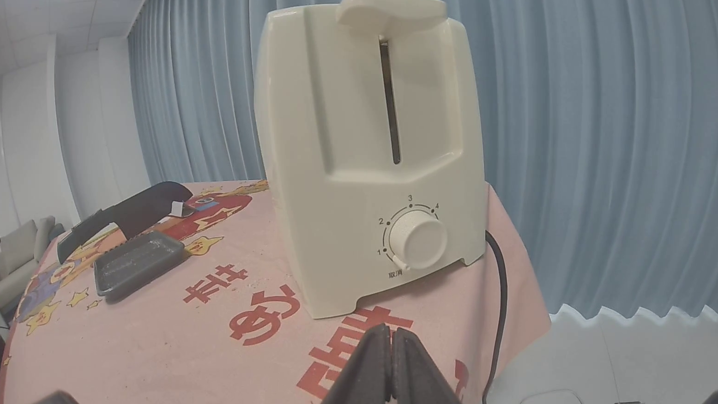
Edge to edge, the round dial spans 32 mm.
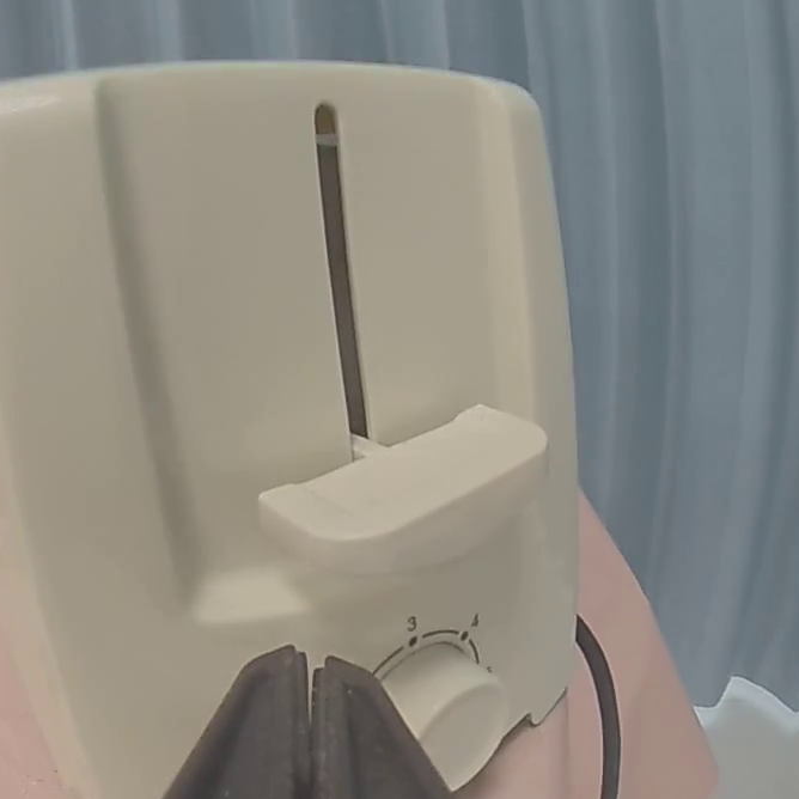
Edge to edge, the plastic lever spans 21 mm.
